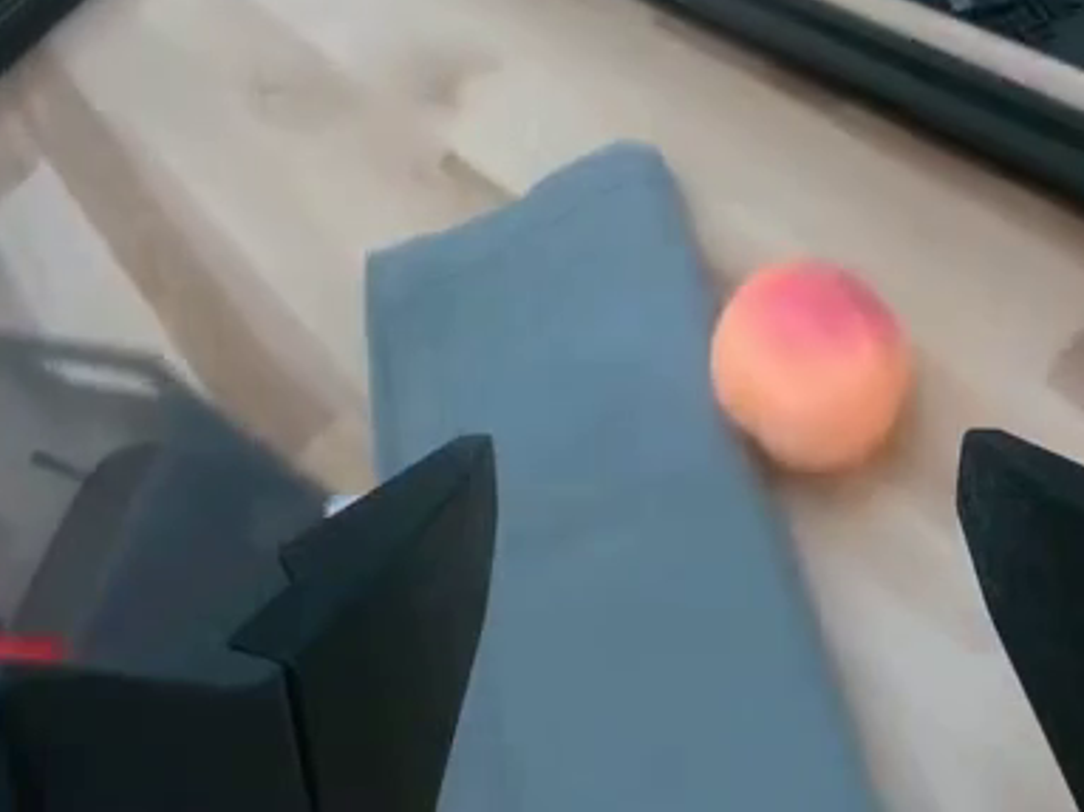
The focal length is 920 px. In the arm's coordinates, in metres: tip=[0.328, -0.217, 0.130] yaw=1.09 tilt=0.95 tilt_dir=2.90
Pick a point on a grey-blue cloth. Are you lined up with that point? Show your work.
Grey-blue cloth: pixel (655, 700)
Going straight down, the gripper lands at: (870, 669)
Gap right in the picture ≈ -0.052 m
Gap up in the picture ≈ -0.006 m
Picture right, in the arm's axes = (cos(yaw), sin(yaw)) = (cos(1.09), sin(1.09)) = (0.462, 0.887)
Picture up, in the arm's axes = (-sin(yaw), cos(yaw)) = (-0.887, 0.462)
Move = gap right · picture right + gap up · picture up = -0.052 · (0.462, 0.887) + (-0.006) · (-0.887, 0.462) = (-0.019, -0.049) m
New position = tip + move = (0.328, -0.217) + (-0.019, -0.049) = (0.309, -0.266) m
Distance to move = √((-0.019)² + (-0.049)²) = 0.053 m
Lined up (within 0.02 m)? 0.053 ≥ 0.02, so no
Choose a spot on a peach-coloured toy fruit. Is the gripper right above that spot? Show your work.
Peach-coloured toy fruit: pixel (805, 355)
Going straight down, the gripper lands at: (870, 669)
Gap right in the picture ≈ -0.003 m
Gap up in the picture ≈ 0.067 m
Picture right, in the arm's axes = (cos(yaw), sin(yaw)) = (cos(1.09), sin(1.09)) = (0.462, 0.887)
Picture up, in the arm's axes = (-sin(yaw), cos(yaw)) = (-0.887, 0.462)
Move = gap right · picture right + gap up · picture up = -0.003 · (0.462, 0.887) + 0.067 · (-0.887, 0.462) = (-0.061, 0.028) m
New position = tip + move = (0.328, -0.217) + (-0.061, 0.028) = (0.267, -0.189) m
Distance to move = √((-0.061)² + 0.028²) = 0.067 m
Lined up (within 0.02 m)? 0.067 ≥ 0.02, so no
